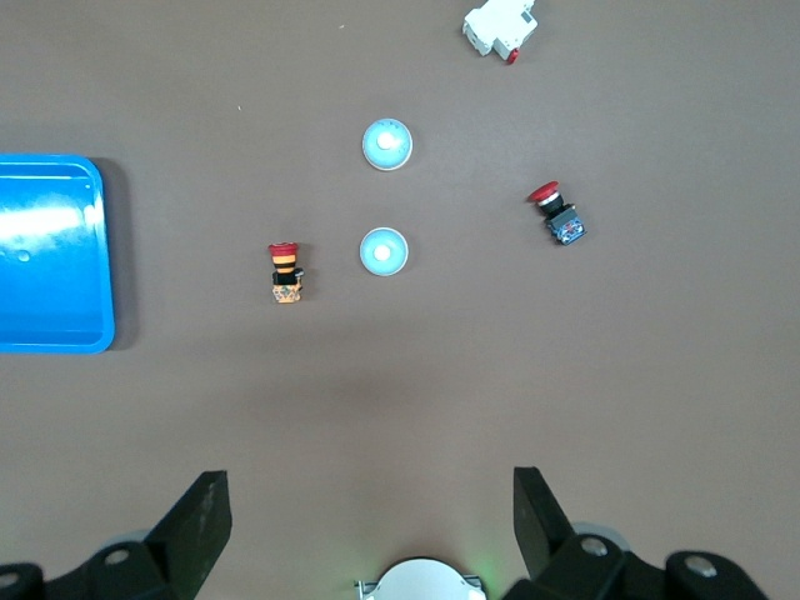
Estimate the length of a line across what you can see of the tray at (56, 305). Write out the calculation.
Physical size ≈ 26.1 cm
Edge pixels: (57, 155), (57, 353)
Size in the image = 353 − 155 = 198 px
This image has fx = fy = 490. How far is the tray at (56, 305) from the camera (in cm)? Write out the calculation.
Depth = focal length × physical size / size in the image = 490 × 26.1 / 198 = 64.6 cm
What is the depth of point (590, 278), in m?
0.646
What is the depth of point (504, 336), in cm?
66.3
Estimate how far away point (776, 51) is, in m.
0.592
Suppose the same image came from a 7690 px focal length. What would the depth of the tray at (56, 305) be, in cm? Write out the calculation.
Depth = focal length × physical size / size in the image = 7690 × 26.1 / 198 = 1013.7 cm
